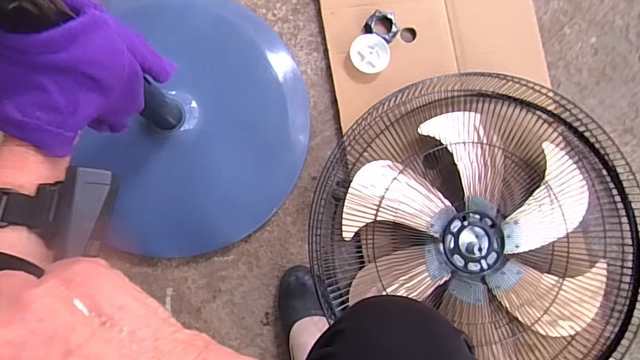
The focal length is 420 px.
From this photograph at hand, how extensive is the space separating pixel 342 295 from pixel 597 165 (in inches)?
18.15

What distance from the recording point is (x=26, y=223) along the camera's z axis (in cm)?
28.4

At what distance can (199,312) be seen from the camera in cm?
65.8

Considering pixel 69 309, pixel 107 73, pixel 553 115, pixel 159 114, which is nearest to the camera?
pixel 69 309

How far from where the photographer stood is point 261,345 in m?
0.66

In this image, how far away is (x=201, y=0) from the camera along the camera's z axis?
0.66 m

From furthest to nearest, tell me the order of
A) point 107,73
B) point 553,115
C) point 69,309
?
point 553,115 > point 107,73 > point 69,309

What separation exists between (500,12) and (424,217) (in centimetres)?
37.7

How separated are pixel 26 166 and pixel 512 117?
2.093 feet

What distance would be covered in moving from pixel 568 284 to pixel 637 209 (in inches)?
6.21

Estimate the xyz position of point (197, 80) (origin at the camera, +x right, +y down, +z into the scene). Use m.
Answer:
(-0.193, -0.157, 0.658)

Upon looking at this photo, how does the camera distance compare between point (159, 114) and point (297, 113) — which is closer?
point (159, 114)

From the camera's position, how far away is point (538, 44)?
70.3 cm

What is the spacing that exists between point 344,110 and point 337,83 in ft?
0.16

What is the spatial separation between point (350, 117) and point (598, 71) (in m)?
0.45

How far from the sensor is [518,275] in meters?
0.64

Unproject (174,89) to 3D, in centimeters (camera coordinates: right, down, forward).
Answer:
(-22.7, -14.1, 65.1)

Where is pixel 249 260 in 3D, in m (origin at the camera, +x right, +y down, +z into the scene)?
(-0.113, 0.130, 0.671)

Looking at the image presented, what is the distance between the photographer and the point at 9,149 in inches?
11.78

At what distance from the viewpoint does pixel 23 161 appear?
29.9 cm

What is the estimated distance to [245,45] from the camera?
0.67 m

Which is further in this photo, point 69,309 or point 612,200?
point 612,200

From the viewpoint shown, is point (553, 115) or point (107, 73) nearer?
point (107, 73)
